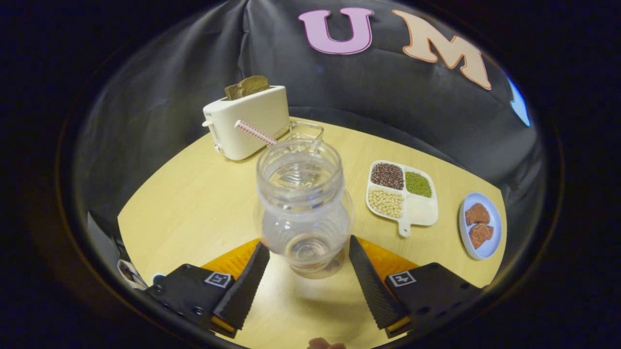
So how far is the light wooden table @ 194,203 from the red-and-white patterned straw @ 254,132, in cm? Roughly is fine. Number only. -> 24
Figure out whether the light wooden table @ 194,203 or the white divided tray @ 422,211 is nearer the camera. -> white divided tray
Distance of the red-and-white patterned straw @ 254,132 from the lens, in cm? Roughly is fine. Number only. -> 21
